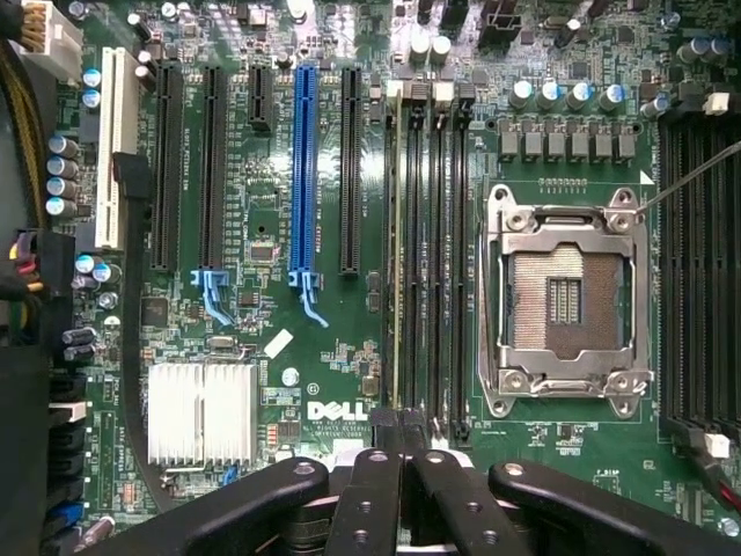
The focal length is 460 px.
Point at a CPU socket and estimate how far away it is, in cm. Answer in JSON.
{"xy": [562, 269], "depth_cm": 20.1}
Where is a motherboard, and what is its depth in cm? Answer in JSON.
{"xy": [400, 188], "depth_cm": 20.0}
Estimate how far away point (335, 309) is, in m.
0.20
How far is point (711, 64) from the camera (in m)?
0.21
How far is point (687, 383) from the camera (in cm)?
19.9
